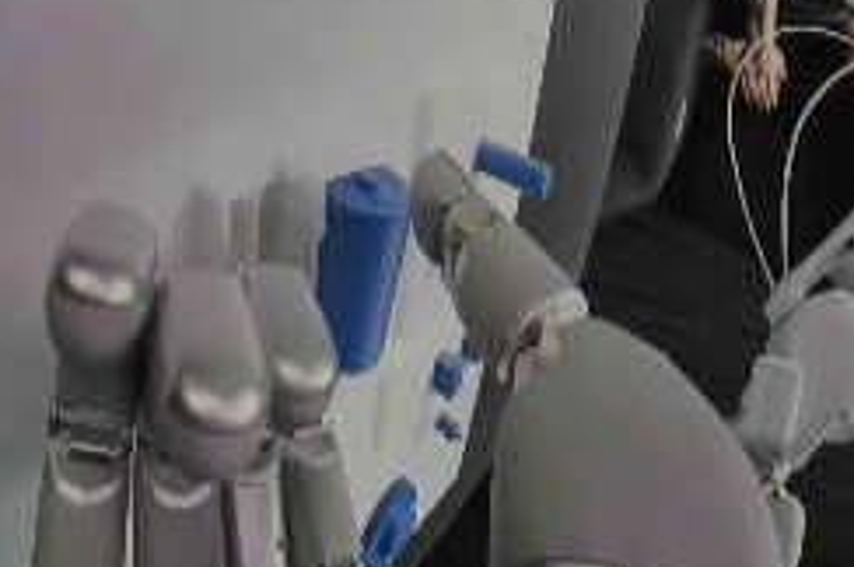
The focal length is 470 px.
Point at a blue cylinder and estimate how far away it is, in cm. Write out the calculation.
Pixel: (362, 243)
Endpoints: (321, 265), (398, 274)
Apparent size = √((398 - 321)² + (274 - 265)²) = 78 px
True size ≈ 2.6 cm
Depth = focal length × true size / apparent size = 470 × 2.6 / 78 = 15.7 cm
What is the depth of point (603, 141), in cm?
55.2
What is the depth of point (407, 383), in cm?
29.7
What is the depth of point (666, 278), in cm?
195.3
